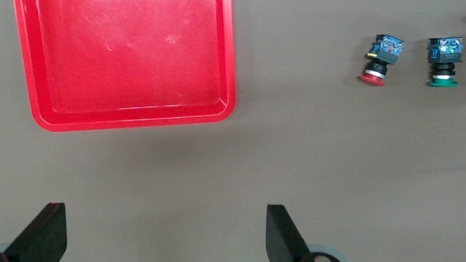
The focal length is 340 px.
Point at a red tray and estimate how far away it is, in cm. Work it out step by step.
Position in the image: (126, 37)
Endpoints: (22, 49), (232, 34)
Apparent size = √((232 - 22)² + (49 - 34)²) = 211 px
Actual size ≈ 32.7 cm
Distance = focal length × actual size / apparent size = 340 × 32.7 / 211 = 52.7 cm
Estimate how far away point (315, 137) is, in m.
0.58
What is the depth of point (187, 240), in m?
0.62
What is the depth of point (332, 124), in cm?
57.6
